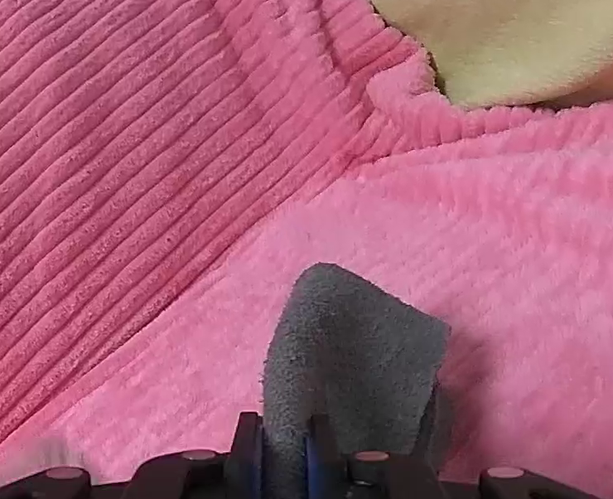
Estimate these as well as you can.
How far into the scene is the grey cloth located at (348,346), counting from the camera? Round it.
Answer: 0.17 m.
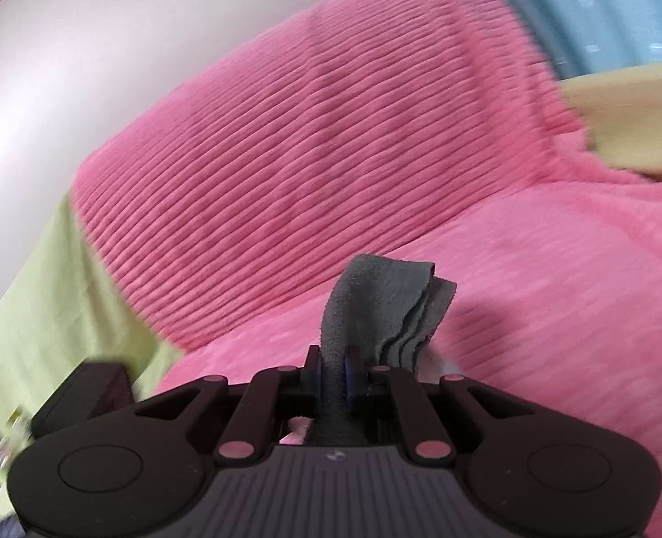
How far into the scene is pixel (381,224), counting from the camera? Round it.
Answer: 0.45 m.
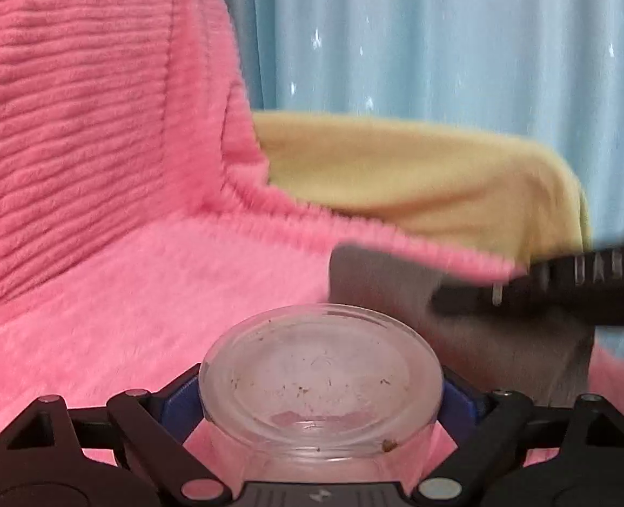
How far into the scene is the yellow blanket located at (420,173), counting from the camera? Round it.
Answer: 0.45 m.
